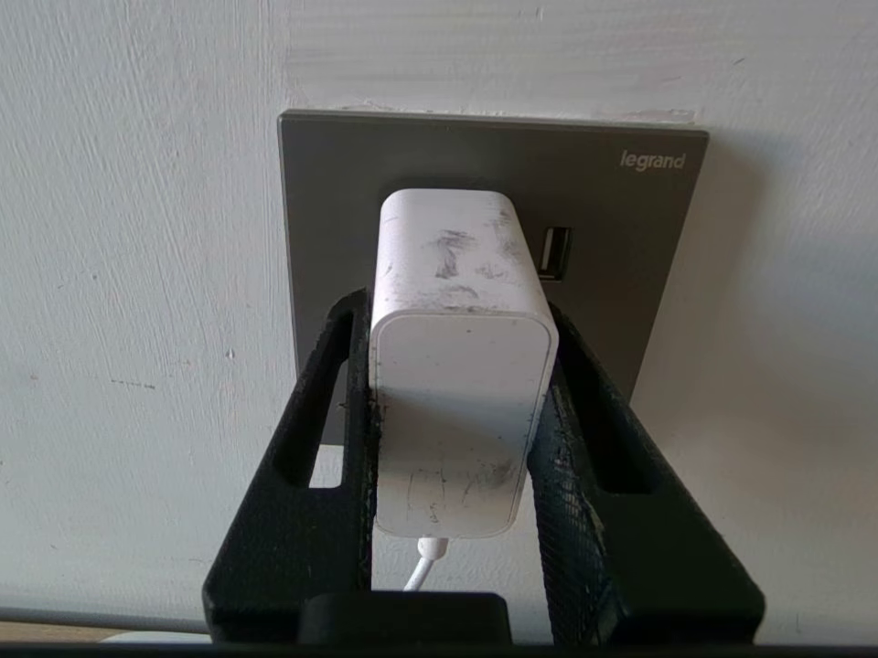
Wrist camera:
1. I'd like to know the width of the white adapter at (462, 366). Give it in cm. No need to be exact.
3 centimetres
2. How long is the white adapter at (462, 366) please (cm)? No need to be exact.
7 centimetres
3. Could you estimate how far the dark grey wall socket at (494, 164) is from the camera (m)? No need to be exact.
0.13 metres
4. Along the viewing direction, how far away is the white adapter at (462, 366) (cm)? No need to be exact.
10 centimetres
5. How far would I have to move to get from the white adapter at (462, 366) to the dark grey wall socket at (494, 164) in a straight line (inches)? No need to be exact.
2 inches
